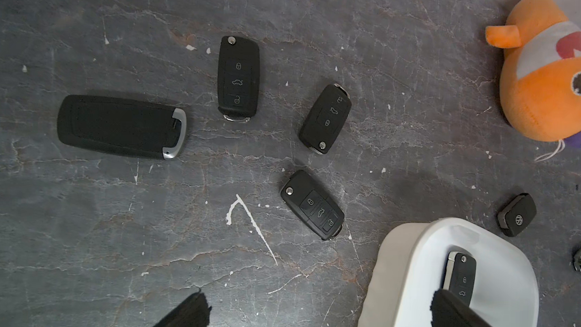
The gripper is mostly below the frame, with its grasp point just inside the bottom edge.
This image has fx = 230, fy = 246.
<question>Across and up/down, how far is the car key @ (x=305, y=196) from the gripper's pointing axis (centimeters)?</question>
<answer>1.3 to the left, then 2.1 down</answer>
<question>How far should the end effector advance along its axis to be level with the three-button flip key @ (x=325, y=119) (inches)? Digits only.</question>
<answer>6.2</answer>
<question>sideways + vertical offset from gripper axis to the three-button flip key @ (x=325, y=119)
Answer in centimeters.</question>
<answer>0.6 to the right, then 3.3 up</answer>
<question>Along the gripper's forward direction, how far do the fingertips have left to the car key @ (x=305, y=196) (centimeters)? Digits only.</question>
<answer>11.7</answer>
